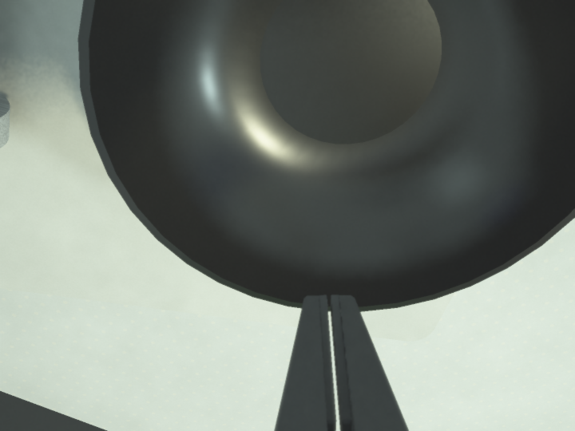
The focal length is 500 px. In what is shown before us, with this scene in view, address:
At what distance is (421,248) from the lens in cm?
21.8

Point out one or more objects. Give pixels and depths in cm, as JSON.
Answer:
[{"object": "bowl", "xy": [337, 137], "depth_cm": 21.8}]

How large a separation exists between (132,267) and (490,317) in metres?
0.206

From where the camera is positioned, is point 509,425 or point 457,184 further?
point 509,425

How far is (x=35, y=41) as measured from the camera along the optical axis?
19.7 cm

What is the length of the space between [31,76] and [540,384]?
1.128ft

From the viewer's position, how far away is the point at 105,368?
12.56 inches

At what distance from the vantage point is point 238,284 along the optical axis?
202mm

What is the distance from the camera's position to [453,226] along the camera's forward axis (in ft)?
0.703

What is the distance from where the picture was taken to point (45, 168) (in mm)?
231

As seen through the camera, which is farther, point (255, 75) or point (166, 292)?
point (166, 292)

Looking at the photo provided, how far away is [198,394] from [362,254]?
0.179 meters

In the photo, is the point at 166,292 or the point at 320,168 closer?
the point at 320,168

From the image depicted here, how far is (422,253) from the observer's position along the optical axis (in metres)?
0.217

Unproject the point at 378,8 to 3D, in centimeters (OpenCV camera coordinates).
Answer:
(3.4, -7.7, 18.7)

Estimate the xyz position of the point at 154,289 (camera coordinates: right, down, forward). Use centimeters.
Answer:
(-7.3, 4.1, 27.7)

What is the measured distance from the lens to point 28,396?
13.24 inches

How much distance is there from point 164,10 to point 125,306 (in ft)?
0.576
